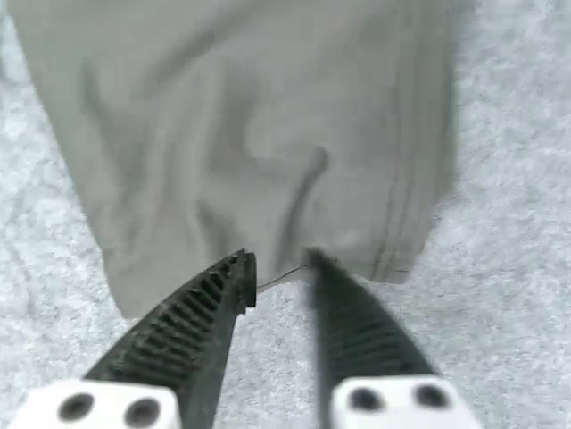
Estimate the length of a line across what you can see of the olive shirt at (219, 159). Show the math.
Physical size ≈ 19.2 cm
Endpoints: (65, 159), (452, 159)
Apparent size = 452 - 65 = 387 px
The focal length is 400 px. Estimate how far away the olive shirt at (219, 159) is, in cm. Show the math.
Depth = focal length × physical size / apparent size = 400 × 19.2 / 387 = 19.8 cm
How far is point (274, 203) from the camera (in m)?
0.209
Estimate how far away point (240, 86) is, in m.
0.189
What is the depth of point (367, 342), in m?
0.093
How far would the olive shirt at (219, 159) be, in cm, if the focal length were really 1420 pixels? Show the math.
Depth = focal length × physical size / apparent size = 1420 × 19.2 / 387 = 70.4 cm
